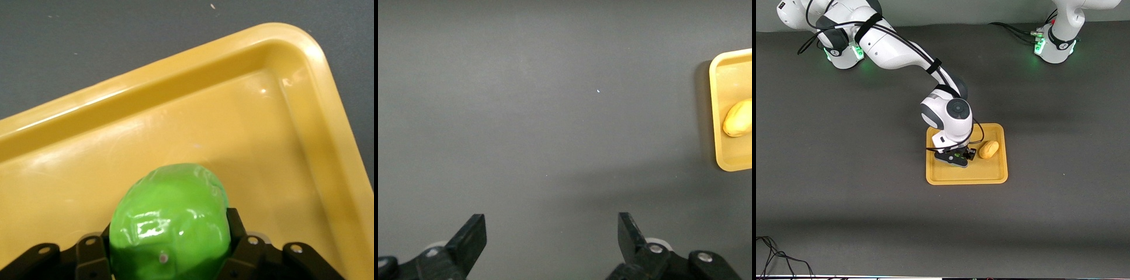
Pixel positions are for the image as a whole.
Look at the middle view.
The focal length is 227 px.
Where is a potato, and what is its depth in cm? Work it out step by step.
Location: (739, 118)
Edges: (736, 103), (736, 137)
Span in the image = 137 − 103 = 34 px
Physical span ≈ 7.5 cm
Depth = focal length × physical span / span in the image = 227 × 7.5 / 34 = 50.1 cm
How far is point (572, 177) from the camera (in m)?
0.531
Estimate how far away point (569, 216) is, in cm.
54.2
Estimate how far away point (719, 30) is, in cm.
50.1
